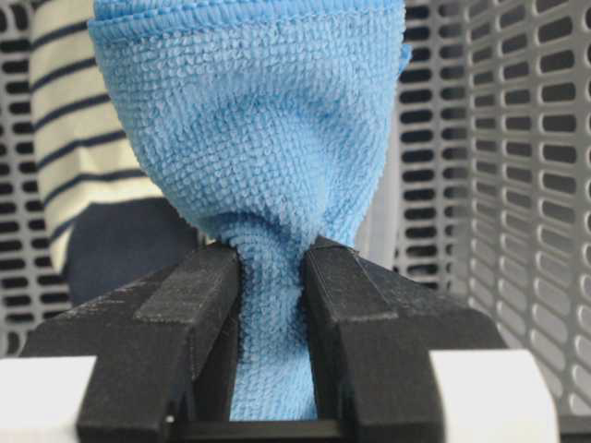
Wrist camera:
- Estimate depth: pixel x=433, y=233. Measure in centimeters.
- 41.3 cm
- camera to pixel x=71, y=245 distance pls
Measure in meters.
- 0.310 m
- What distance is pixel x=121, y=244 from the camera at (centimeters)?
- 30.8 cm
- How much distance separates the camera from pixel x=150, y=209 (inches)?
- 12.1 in
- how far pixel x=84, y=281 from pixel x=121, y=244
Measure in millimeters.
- 28 mm
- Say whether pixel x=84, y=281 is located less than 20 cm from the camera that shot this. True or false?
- false
